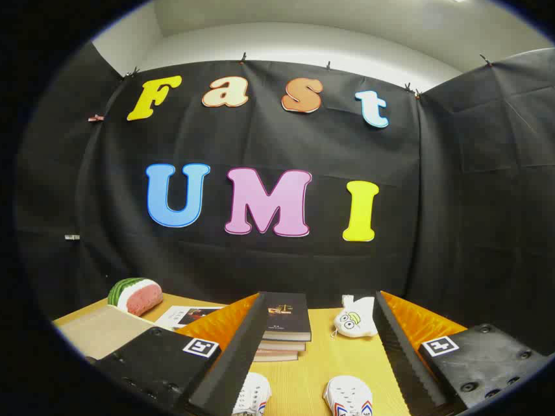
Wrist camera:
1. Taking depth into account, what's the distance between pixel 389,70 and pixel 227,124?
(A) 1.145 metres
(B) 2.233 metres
(A) 1.145 metres
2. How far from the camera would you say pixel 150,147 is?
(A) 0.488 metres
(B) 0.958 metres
(B) 0.958 metres
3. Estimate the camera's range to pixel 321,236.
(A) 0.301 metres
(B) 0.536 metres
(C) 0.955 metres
(C) 0.955 metres
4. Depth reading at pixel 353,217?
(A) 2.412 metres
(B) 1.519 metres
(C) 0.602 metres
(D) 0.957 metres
(D) 0.957 metres
